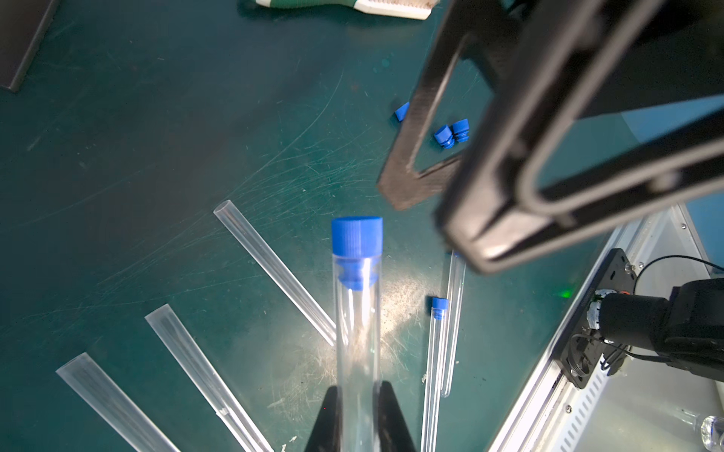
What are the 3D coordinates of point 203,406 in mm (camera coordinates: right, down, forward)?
(-118, 122, 192)

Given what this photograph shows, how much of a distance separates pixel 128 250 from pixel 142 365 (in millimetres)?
77

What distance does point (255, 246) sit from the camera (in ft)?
0.673

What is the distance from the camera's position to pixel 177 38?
0.189m

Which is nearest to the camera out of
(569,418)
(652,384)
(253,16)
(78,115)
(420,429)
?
(78,115)

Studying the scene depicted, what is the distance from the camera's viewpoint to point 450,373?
0.268m

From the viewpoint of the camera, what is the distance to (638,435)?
0.396 meters

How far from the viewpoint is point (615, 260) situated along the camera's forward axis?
0.365m

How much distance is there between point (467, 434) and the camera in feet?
0.924

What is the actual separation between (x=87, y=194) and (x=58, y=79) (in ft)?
0.234

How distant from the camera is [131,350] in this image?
0.579 feet

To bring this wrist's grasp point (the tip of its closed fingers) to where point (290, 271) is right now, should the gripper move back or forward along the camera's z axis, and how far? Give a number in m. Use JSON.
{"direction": "forward", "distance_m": 0.120}

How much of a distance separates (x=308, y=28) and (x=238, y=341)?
25.6cm

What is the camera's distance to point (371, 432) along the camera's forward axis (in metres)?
0.086

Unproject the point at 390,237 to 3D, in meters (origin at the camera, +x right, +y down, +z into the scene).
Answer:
(0.031, 0.003, 0.249)

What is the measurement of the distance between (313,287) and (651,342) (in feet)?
1.275

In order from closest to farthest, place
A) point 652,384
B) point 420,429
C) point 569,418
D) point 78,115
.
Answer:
point 78,115, point 420,429, point 569,418, point 652,384

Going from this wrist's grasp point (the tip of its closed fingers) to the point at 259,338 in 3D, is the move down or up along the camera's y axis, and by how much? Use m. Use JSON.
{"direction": "down", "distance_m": 0.029}

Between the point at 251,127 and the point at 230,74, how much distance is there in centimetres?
4.1

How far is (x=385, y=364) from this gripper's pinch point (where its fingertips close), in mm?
168

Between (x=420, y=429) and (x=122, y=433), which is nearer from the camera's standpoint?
(x=122, y=433)

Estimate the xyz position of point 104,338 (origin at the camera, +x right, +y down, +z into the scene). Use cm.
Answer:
(-17.3, 6.6, 17.2)

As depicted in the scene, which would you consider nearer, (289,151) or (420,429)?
(289,151)

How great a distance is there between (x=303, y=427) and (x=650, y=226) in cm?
58.6

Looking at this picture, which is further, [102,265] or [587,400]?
[587,400]

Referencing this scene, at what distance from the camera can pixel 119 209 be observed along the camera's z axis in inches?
6.91

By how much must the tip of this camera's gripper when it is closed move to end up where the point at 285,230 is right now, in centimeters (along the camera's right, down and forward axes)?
(-6.2, -5.3, 11.9)
